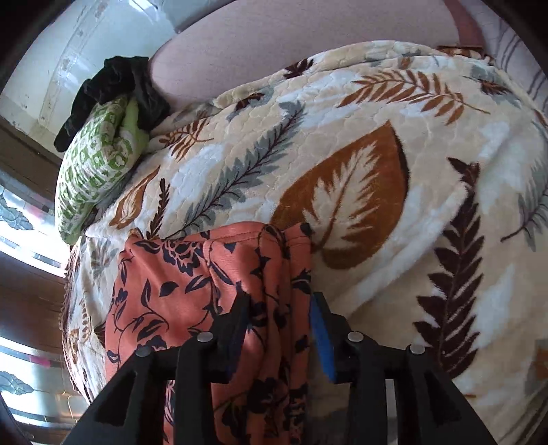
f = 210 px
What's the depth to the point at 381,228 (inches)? 6.3 in
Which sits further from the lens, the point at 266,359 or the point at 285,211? The point at 285,211
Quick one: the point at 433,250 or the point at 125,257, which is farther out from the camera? The point at 125,257
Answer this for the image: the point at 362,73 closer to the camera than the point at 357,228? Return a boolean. False
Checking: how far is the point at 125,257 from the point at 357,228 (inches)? 10.1 in
